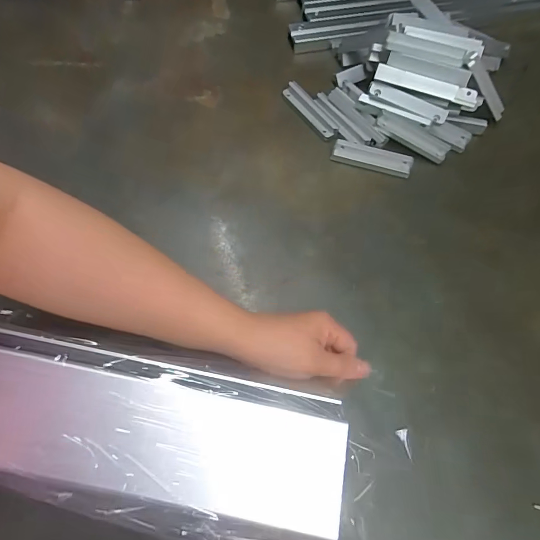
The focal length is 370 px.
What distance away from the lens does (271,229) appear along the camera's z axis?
43.5cm

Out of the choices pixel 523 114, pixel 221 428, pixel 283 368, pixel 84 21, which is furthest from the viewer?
pixel 84 21

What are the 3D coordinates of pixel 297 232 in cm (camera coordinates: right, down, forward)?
(3.2, -4.4, 43.3)

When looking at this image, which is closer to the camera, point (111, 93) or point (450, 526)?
point (450, 526)

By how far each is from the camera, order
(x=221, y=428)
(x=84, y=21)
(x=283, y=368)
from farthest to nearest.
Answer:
1. (x=84, y=21)
2. (x=283, y=368)
3. (x=221, y=428)

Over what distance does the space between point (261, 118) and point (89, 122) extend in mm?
226

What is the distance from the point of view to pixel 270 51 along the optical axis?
560 mm

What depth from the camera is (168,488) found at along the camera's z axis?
0.792ft

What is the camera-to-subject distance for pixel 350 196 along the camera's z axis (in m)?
0.453

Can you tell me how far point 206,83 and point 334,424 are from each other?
47.9 cm

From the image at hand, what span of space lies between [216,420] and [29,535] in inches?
8.78

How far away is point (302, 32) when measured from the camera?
0.557 meters

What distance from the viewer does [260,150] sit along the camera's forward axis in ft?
1.588

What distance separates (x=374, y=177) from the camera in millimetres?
465

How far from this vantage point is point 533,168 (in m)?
0.488

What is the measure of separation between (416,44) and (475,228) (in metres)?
0.240

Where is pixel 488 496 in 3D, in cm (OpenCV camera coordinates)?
(19.5, 20.2, 32.9)

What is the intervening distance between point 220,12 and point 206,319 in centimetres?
54.5

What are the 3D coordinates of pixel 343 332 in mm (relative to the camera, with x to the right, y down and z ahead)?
(65, 55, 326)

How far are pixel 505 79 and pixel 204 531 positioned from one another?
68.1cm

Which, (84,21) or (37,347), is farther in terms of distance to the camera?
(84,21)

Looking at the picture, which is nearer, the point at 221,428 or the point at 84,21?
the point at 221,428

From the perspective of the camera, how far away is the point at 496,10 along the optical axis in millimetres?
597
